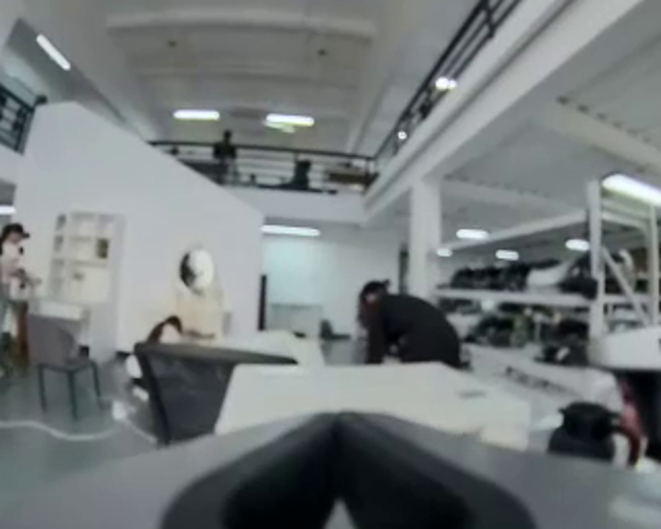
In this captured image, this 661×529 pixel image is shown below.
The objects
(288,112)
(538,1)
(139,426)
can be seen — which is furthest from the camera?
(288,112)

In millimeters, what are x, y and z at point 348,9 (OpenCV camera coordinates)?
(328, -4822, 4865)

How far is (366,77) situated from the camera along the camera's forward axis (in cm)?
613.7

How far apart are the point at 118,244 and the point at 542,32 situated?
4.592m

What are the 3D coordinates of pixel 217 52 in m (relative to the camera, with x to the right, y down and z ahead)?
(-2.442, -4.580, 5.723)

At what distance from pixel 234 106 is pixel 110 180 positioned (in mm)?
5188

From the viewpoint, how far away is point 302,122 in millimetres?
8244

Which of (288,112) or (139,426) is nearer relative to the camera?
(139,426)

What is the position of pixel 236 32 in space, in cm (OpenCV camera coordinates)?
(-188.0, -463.4, 518.4)

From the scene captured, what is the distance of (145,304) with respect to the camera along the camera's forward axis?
3.541 metres

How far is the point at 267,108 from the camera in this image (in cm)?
781.0

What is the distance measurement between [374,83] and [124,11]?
5.258 m

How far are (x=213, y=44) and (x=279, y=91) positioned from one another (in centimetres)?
204.7

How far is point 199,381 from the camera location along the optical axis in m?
0.807

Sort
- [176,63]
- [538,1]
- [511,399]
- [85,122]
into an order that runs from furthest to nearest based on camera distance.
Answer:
[176,63] → [85,122] → [538,1] → [511,399]

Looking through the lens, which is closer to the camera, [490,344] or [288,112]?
[490,344]

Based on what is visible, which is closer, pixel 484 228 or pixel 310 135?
pixel 484 228

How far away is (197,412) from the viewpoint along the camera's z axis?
85.0 cm

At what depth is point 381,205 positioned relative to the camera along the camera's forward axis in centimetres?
473.5

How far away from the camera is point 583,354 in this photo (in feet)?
4.728

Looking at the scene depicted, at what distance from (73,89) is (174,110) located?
3039 mm

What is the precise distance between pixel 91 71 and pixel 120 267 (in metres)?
4.489

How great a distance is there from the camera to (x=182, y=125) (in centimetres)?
796.2
